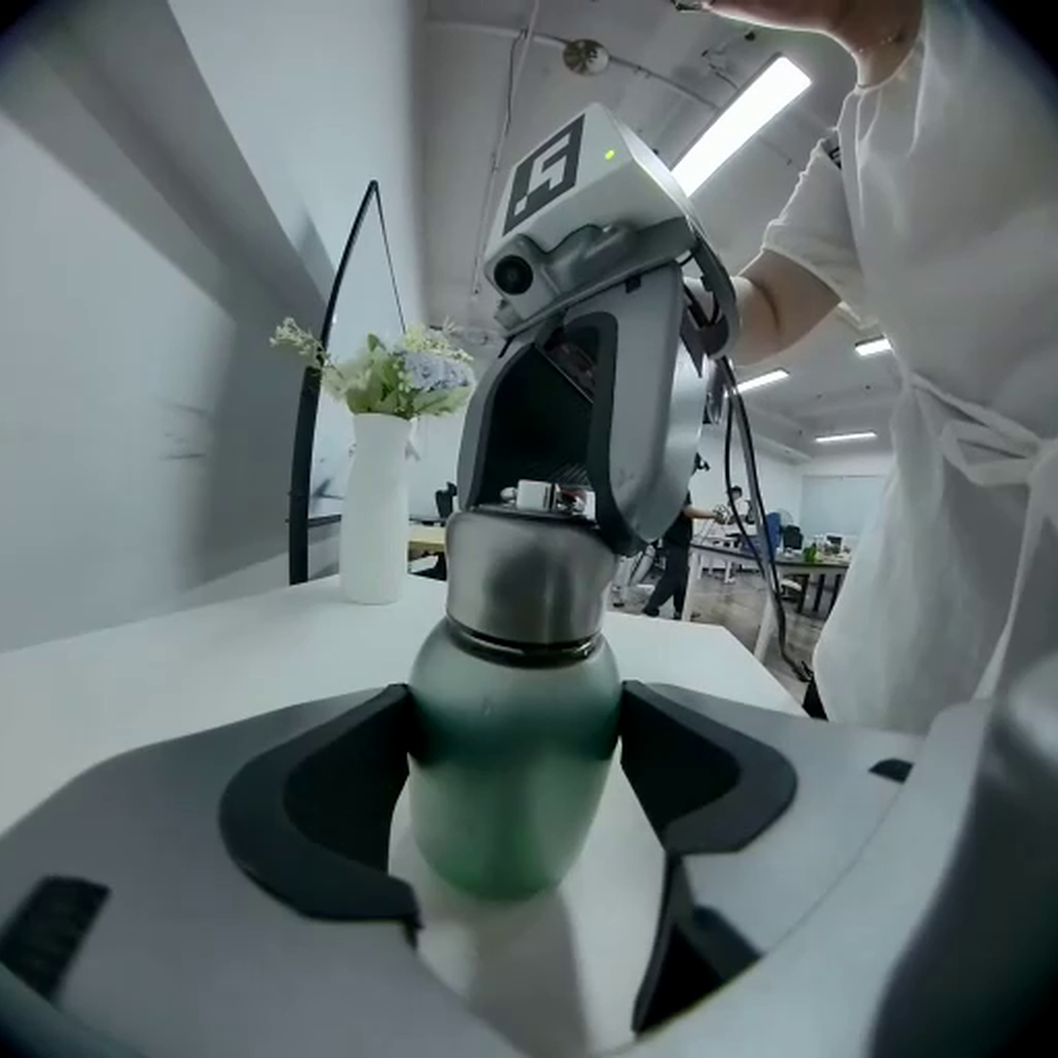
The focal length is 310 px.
How wide does the brushed silver lid measure? No need to be exact. 2 inches
Work out how far the white vase at pixel (x=372, y=556) is from the bottle at pixel (x=515, y=680). No need to be exact. 13 inches
